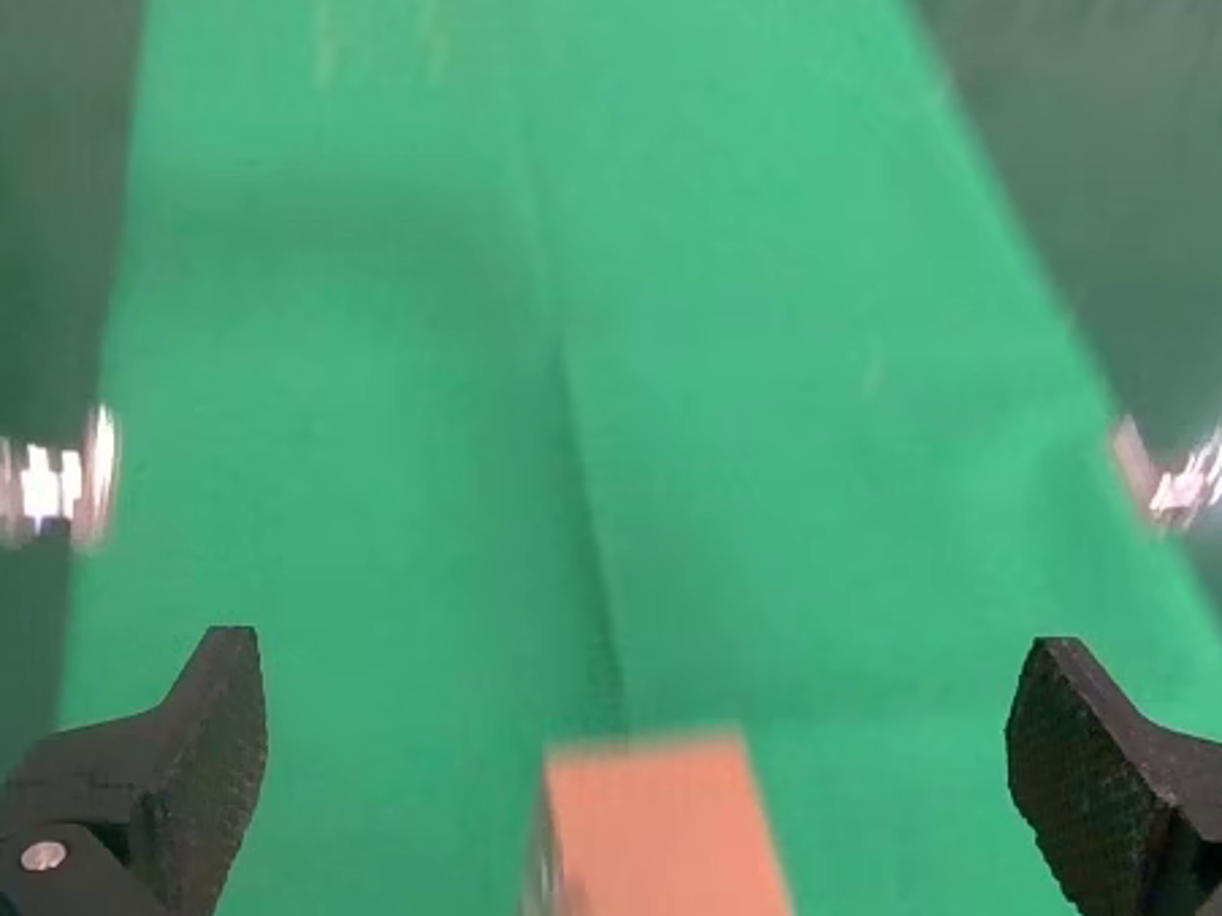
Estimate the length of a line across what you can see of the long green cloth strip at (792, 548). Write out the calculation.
Physical size: about 56.0 cm
Endpoints: (111, 543), (1173, 552)
Size in the image = sqrt((1173 - 111)^2 + (552 - 543)^2) = 1062 px
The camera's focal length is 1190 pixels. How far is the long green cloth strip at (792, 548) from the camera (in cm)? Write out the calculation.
Depth = focal length * physical size / size in the image = 1190 * 56.0 / 1062 = 62.7 cm
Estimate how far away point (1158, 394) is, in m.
0.700
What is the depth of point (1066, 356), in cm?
71.2
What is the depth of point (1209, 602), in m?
0.616
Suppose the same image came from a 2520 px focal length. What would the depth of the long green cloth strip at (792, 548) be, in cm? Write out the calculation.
Depth = focal length * physical size / size in the image = 2520 * 56.0 / 1062 = 132.9 cm
